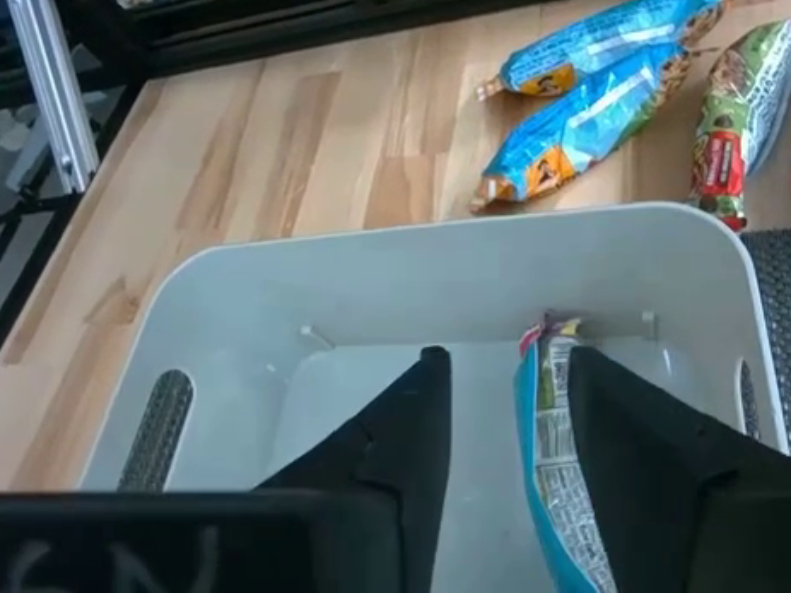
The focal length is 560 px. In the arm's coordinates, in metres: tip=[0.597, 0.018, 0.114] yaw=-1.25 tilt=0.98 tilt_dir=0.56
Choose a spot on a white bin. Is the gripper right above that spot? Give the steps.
White bin: pixel (436, 258)
Going straight down, the gripper lands at: (603, 497)
Error right in the picture ≈ -0.037 m
Error up in the picture ≈ 0.065 m
Picture right, in the arm's axes = (cos(yaw), sin(yaw)) = (cos(-1.25), sin(-1.25)) = (0.315, -0.949)
Picture up, in the arm's axes = (-sin(yaw), cos(yaw)) = (0.949, 0.315)
Move = error right * picture right + error up * picture up = -0.037 * (0.315, -0.949) + 0.065 * (0.949, 0.315) = (0.050, 0.056) m
Goal = tip + move = (0.597, 0.018) + (0.050, 0.056) = (0.647, 0.074) m
Length of the move = sqrt(0.050^2 + 0.056^2) = 0.075 m
Lined up (within 0.02 m)? 0.075 >= 0.02, so no
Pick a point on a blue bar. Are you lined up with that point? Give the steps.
Blue bar: pixel (549, 465)
Going straight down, the gripper lands at: (603, 497)
Error right in the picture ≈ -0.013 m
Error up in the picture ≈ 0.005 m
Picture right, in the arm's axes = (cos(yaw), sin(yaw)) = (cos(-1.25), sin(-1.25)) = (0.315, -0.949)
Picture up, in the arm's axes = (-sin(yaw), cos(yaw)) = (0.949, 0.315)
Move = error right * picture right + error up * picture up = -0.013 * (0.315, -0.949) + 0.005 * (0.949, 0.315) = (0.001, 0.014) m
Goal = tip + move = (0.597, 0.018) + (0.001, 0.014) = (0.598, 0.032) m
Length of the move = sqrt(0.001^2 + 0.014^2) = 0.014 m
Lined up (within 0.02 m)? 0.014 < 0.02, so yes
